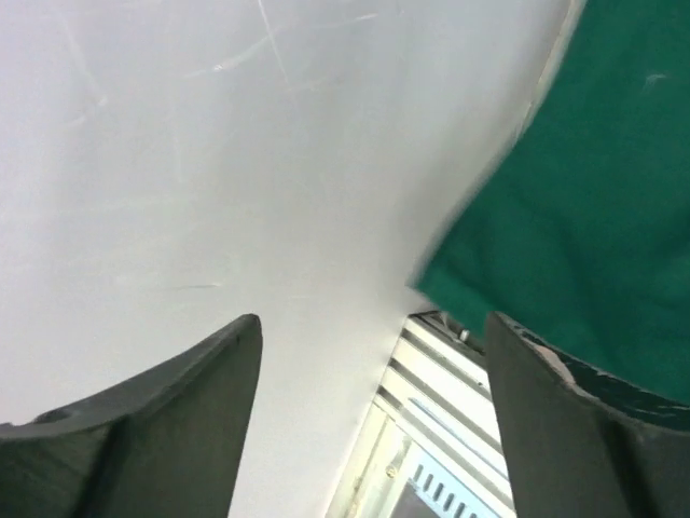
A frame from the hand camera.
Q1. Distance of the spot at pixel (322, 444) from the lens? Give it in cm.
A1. About 39.7 cm

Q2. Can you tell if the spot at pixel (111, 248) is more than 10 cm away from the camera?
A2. Yep

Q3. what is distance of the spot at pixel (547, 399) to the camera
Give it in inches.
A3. About 3.5 in

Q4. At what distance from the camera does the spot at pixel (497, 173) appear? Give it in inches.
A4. About 13.5 in

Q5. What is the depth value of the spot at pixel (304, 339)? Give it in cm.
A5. About 31.8 cm

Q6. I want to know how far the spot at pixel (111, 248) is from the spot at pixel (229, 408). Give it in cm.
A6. About 12.0 cm

